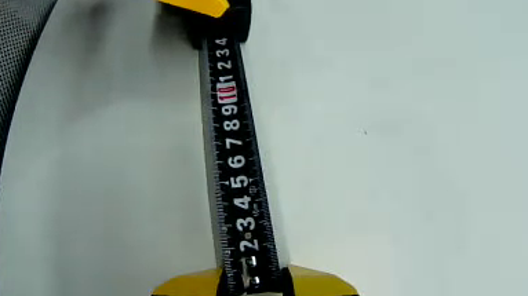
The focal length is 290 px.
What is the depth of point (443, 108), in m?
0.162
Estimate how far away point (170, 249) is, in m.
0.131
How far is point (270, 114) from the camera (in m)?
0.162
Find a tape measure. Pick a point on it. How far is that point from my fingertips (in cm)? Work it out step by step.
Where the fingertips would meet: pixel (256, 264), depth ~ 12.5 cm
Tape measure: pixel (237, 189), depth ~ 12.4 cm
Ahead = object depth - fingertip depth = 12.4 - 12.5 = -0.1 cm
Right of the fingertips ~ -0.8 cm
Down from the fingertips ~ -3.7 cm
Distance = sqrt(ahead**2 + right**2 + down**2) = sqrt((-0.1)**2 + (-0.8)**2 + (-3.7)**2) = 3.8 cm
